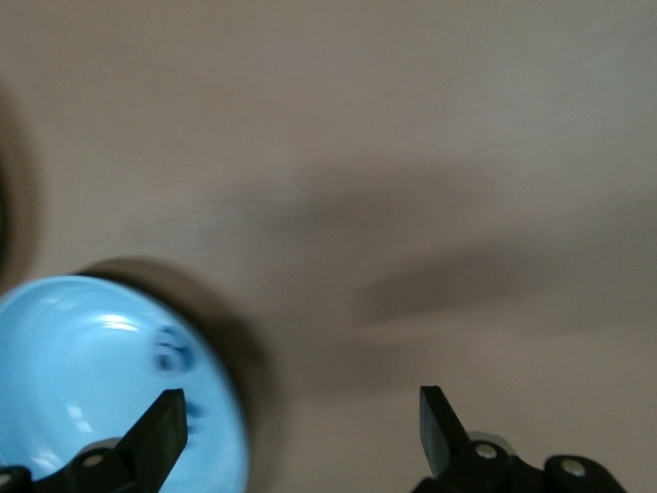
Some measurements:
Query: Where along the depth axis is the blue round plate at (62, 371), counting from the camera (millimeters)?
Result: 267 mm
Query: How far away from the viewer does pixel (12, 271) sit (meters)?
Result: 0.273 m
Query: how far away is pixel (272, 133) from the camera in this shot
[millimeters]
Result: 209 mm
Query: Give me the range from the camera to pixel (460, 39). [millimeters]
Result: 179 mm
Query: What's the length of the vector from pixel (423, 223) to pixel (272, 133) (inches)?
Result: 3.6 in
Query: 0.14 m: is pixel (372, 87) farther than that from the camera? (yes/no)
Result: yes
